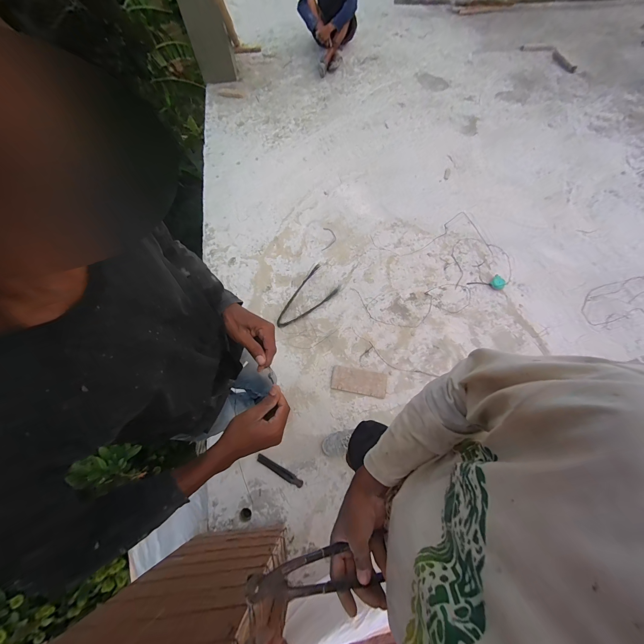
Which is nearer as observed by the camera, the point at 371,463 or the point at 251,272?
the point at 371,463

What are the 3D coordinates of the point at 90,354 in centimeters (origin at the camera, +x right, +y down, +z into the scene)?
(-24.8, 3.5, 30.0)

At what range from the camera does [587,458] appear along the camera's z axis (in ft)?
0.57

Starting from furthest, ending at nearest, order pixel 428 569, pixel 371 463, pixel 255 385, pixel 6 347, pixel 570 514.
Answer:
1. pixel 255 385
2. pixel 371 463
3. pixel 428 569
4. pixel 6 347
5. pixel 570 514

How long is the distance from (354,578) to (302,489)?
1.00 meters

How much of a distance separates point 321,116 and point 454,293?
187.0 cm

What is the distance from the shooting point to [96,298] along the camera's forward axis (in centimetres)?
30.1

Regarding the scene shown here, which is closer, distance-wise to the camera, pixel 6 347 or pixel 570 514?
pixel 570 514

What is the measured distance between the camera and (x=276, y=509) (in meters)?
1.28

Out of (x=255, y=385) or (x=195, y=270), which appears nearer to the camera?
(x=195, y=270)

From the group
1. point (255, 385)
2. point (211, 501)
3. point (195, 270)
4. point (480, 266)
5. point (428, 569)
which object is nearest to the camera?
point (428, 569)

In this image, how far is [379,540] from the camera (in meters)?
0.44

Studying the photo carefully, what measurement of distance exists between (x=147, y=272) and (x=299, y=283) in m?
1.39

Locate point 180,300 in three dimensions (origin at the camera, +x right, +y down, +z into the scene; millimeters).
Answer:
(-233, -35, 464)

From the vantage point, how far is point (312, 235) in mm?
1916

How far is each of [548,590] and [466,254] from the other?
6.314 feet

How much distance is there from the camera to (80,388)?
0.966ft

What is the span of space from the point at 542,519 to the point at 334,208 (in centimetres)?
202.8

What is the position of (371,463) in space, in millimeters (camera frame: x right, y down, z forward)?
(80, 229, 455)

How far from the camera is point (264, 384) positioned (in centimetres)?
108.6

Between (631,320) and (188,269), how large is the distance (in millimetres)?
2330

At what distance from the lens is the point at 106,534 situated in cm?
38.9

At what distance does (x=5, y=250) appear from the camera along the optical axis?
239 mm
